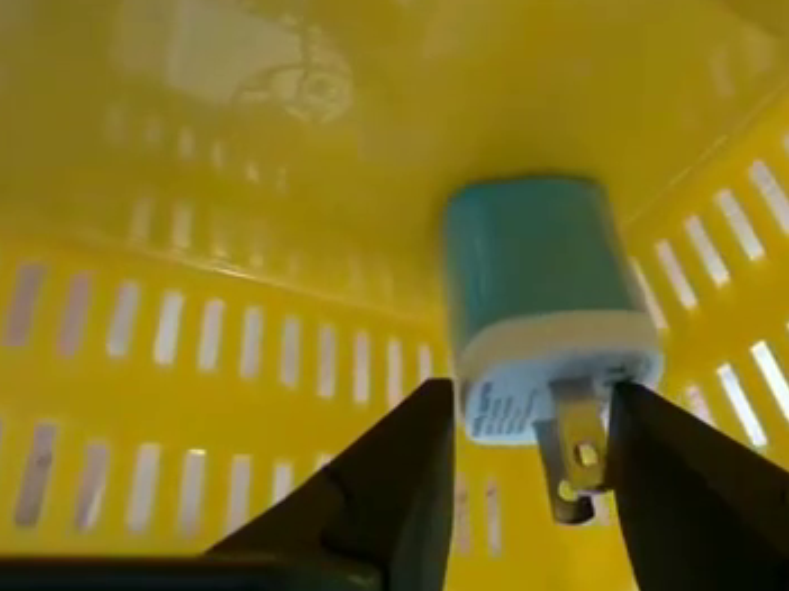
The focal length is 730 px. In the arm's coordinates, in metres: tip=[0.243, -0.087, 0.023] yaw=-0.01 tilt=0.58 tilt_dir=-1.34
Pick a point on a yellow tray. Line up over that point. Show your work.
Yellow tray: pixel (14, 216)
Going straight down, the gripper lands at: (537, 411)
Gap right in the picture ≈ -0.076 m
Gap up in the picture ≈ 0.014 m
Picture right, in the arm's axes = (cos(yaw), sin(yaw)) = (cos(-0.01), sin(-0.01)) = (1.000, -0.010)
Picture up, in the arm's axes = (-sin(yaw), cos(yaw)) = (0.010, 1.000)
Move = gap right × picture right + gap up × picture up = -0.076 × (1.000, -0.010) + 0.014 × (0.010, 1.000) = (-0.076, 0.015) m
Target = tip + move = (0.243, -0.087) + (-0.076, 0.015) = (0.167, -0.072) m
Distance to move = √((-0.076)² + 0.015²) = 0.077 m
Lined up to begin with (within 0.02 m)? 0.077 ≥ 0.02, so no
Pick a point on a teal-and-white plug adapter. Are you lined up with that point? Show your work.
Teal-and-white plug adapter: pixel (531, 306)
Going straight down, the gripper lands at: (537, 411)
Gap right in the picture ≈ 0.000 m
Gap up in the picture ≈ 0.014 m
Picture right, in the arm's axes = (cos(yaw), sin(yaw)) = (cos(-0.01), sin(-0.01)) = (1.000, -0.010)
Picture up, in the arm's axes = (-sin(yaw), cos(yaw)) = (0.010, 1.000)
Move = gap right × picture right + gap up × picture up = 0.000 × (1.000, -0.010) + 0.014 × (0.010, 1.000) = (0.000, 0.014) m
Target = tip + move = (0.243, -0.087) + (0.000, 0.014) = (0.243, -0.073) m
Distance to move = √(0.000² + 0.014²) = 0.014 m
Lined up (within 0.02 m)? 0.014 < 0.02, so yes
